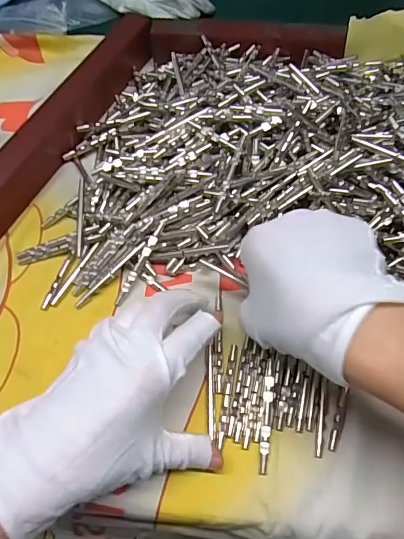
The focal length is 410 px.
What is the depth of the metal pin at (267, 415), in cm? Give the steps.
Endpoints: (271, 354), (263, 475)
Physical size: about 7.7 cm
Size in the image = sqrt((271 - 263)^2 + (475 - 354)^2) = 121 px
Depth = focal length * physical size / size in the image = 410 * 7.7 / 121 = 26.1 cm
